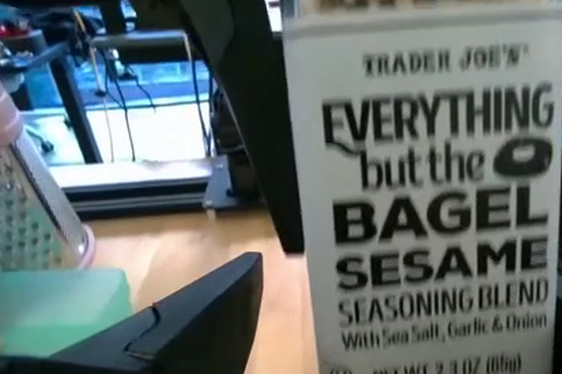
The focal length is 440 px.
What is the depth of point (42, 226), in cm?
49.4
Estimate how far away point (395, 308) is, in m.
0.072
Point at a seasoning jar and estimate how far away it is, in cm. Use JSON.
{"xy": [421, 178], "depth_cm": 6.7}
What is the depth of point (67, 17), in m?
1.888
